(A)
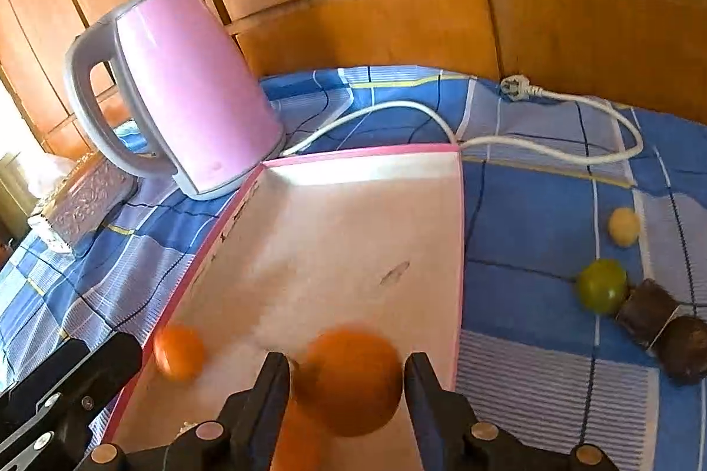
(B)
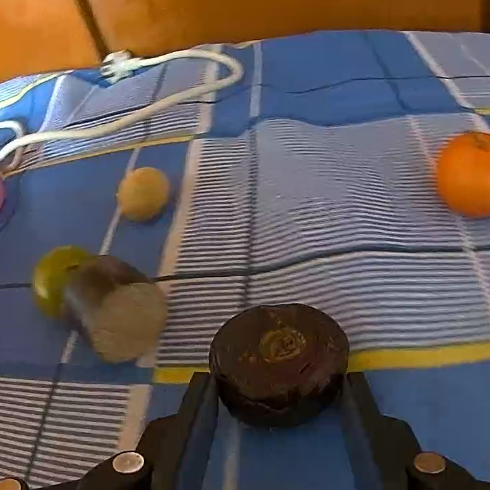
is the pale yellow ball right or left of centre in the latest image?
left
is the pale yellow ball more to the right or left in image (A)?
right
